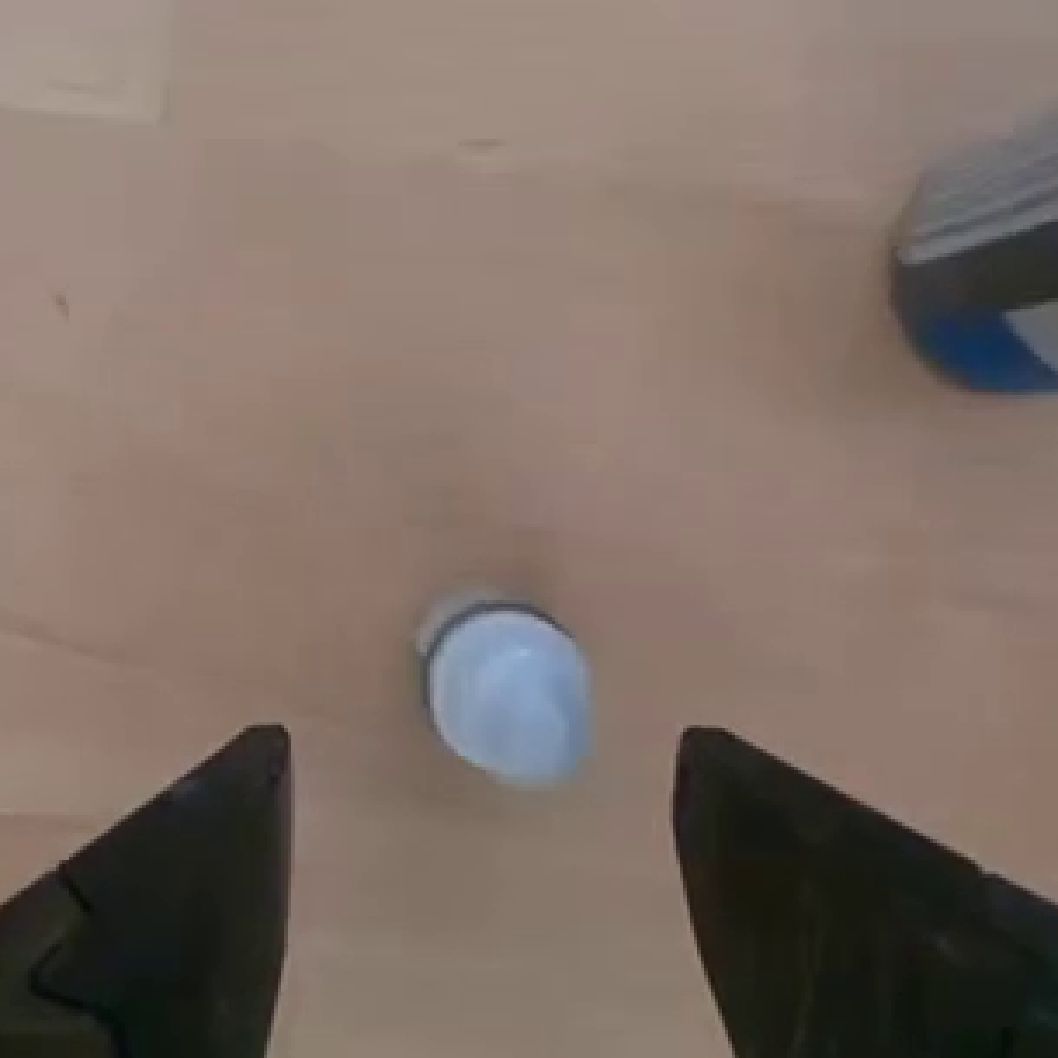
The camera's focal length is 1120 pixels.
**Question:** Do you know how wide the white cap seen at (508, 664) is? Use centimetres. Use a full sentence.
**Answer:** From the image, the width of the white cap seen at (508, 664) is estimated at 1.7 centimeters.

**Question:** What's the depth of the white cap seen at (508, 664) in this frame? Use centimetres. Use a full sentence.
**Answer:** In camera coordinates, the white cap seen at (508, 664) has a depth of 11.7 centimeters.

